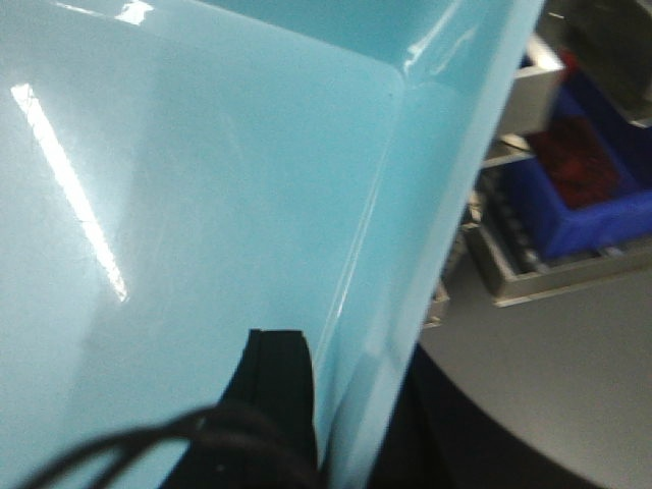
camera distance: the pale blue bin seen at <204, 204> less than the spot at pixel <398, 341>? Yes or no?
no
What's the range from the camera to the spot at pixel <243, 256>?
16.4 cm
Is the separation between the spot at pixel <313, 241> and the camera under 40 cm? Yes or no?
yes
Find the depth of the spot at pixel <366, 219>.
16.2 cm
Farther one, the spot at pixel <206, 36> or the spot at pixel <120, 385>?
the spot at pixel <206, 36>
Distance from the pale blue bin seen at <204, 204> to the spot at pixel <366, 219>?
5.4 cm
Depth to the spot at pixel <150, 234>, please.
16.1 cm
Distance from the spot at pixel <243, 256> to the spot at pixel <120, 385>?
5.4 cm
